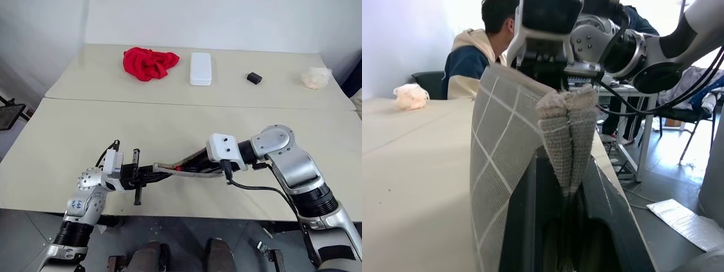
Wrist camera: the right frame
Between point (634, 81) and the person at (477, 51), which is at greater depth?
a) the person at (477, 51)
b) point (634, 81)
a
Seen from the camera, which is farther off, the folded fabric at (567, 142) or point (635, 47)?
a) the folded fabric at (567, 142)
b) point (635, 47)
b
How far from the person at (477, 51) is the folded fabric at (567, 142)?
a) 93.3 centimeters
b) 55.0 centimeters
a
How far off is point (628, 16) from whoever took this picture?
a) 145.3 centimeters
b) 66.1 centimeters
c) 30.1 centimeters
c
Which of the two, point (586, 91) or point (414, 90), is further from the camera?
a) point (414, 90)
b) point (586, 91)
a
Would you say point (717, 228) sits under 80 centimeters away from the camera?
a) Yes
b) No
b
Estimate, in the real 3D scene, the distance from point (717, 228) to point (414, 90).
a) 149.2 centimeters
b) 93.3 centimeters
a
